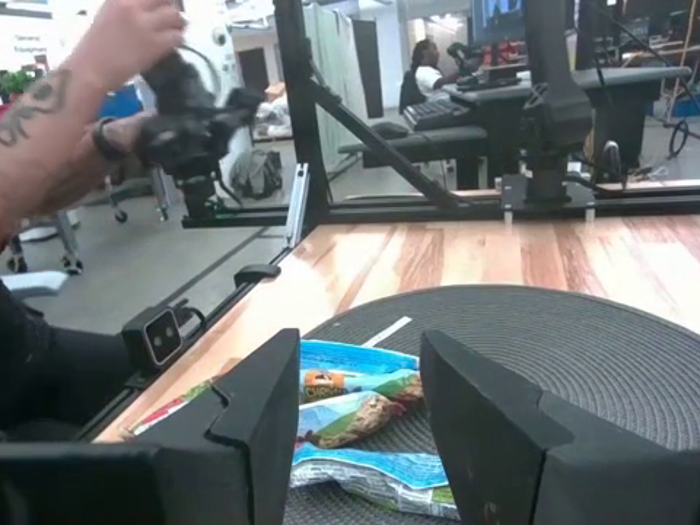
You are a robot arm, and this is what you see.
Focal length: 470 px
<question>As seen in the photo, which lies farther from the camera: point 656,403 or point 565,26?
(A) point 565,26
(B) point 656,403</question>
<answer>A</answer>
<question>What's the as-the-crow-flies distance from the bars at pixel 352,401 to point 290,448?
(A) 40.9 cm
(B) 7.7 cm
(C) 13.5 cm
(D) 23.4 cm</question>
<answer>D</answer>
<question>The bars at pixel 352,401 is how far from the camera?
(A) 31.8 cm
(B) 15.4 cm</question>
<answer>A</answer>
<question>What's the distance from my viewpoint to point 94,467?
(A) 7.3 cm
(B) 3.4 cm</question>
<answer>B</answer>
